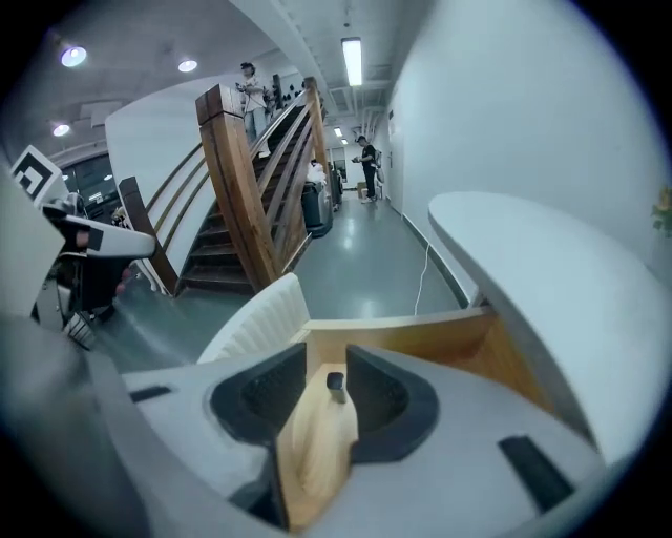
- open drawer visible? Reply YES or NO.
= YES
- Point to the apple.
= not visible
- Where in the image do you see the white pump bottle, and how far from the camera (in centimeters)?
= can't see any white pump bottle
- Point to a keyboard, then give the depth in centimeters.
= not visible
